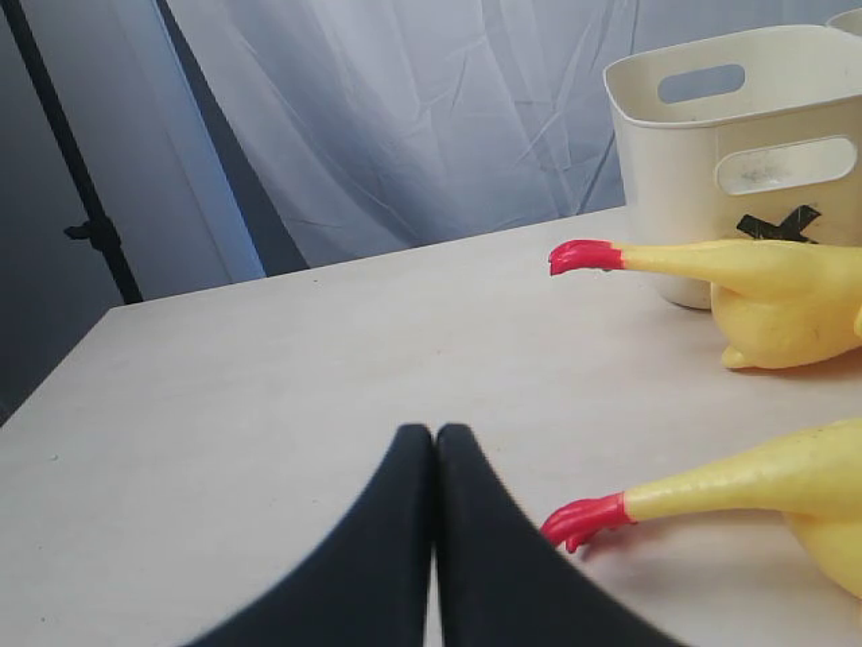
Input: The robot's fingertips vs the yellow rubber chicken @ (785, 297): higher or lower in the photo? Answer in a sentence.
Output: In the photo, the robot's fingertips appear lower than the yellow rubber chicken @ (785, 297).
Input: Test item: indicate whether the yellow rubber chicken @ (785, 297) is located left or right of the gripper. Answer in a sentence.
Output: To line up with the yellow rubber chicken @ (785, 297), the gripper must shift right.
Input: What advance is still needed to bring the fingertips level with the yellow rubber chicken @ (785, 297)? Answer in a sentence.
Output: Along the tool axis, the yellow rubber chicken @ (785, 297) sits beyond the tool tip by 10.0 inches.
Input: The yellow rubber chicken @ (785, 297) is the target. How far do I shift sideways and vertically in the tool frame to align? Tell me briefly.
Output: Move 7.9 inches right and 2.5 inches down.
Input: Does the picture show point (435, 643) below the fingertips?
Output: Yes.
